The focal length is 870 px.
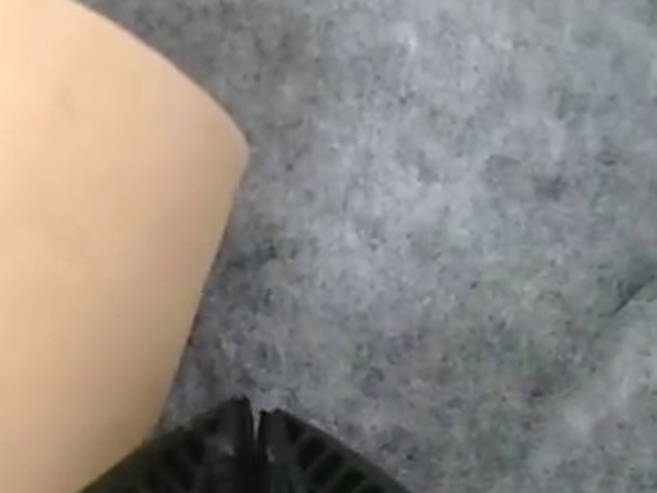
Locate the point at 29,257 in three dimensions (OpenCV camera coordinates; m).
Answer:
(-0.035, 0.001, 0.102)

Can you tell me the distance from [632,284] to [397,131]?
0.049 metres

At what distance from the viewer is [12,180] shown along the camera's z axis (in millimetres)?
102

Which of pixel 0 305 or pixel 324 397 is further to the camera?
pixel 324 397

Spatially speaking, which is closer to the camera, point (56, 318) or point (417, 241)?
point (56, 318)

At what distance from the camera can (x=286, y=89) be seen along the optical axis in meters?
0.151

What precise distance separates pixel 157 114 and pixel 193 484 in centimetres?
4.8

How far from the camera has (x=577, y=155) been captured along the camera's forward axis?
0.507ft

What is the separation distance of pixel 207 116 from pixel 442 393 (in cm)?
6.4

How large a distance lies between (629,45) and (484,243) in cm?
4.3

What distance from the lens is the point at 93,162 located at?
10.8cm

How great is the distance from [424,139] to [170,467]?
73 millimetres

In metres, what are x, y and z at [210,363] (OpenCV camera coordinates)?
(-0.020, 0.020, 0.147)

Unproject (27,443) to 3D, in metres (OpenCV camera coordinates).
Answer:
(-0.036, 0.024, 0.103)

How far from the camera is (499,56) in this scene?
15.4 cm

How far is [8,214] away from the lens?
102 mm

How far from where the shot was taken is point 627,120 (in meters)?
0.155

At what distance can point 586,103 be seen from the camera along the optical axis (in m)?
0.155

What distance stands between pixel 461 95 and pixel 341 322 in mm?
45

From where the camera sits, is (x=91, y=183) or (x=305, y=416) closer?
(x=91, y=183)

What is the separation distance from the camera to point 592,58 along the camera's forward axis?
156 millimetres
